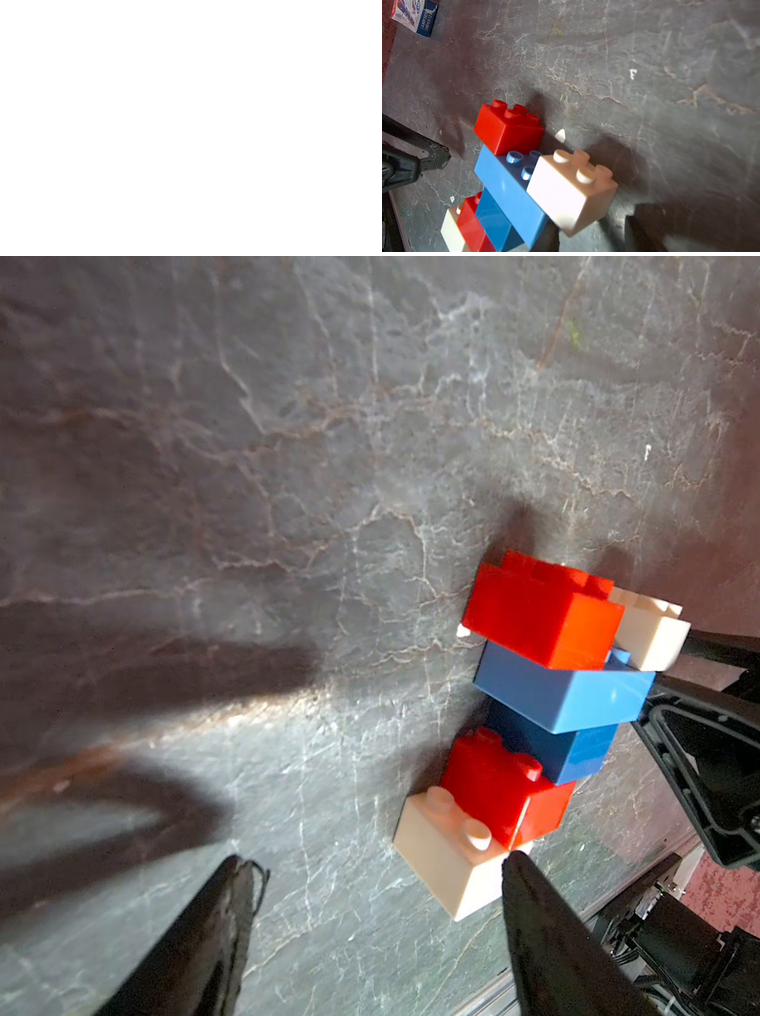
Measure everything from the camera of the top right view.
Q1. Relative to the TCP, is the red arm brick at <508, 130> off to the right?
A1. No

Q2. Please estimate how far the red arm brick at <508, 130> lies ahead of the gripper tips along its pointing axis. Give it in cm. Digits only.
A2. 3.6

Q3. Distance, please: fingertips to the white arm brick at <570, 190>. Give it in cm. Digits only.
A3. 2.8

